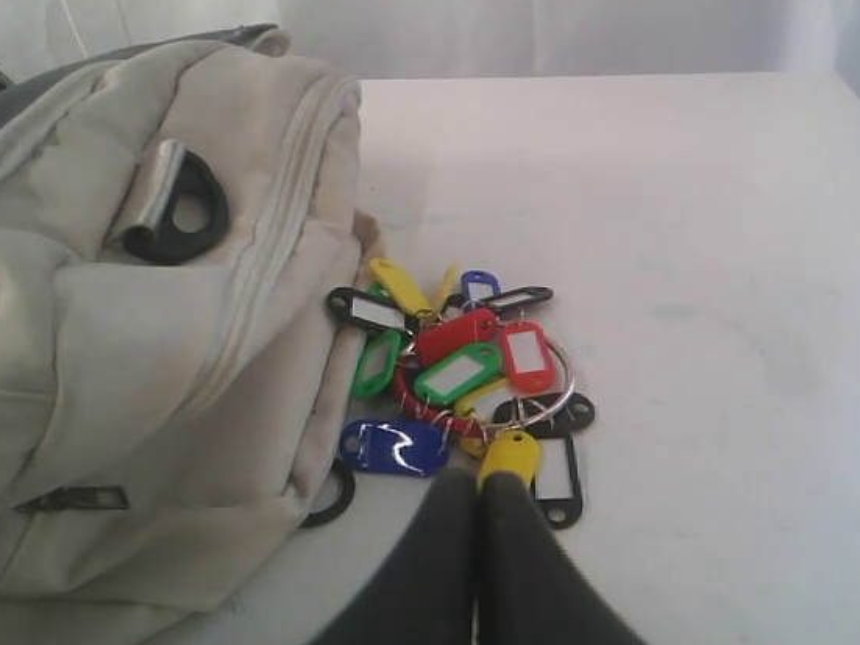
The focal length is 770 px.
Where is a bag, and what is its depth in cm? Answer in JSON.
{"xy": [163, 400], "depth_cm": 20.5}
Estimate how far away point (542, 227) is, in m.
0.485
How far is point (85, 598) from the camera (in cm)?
26.1
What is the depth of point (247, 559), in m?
0.277
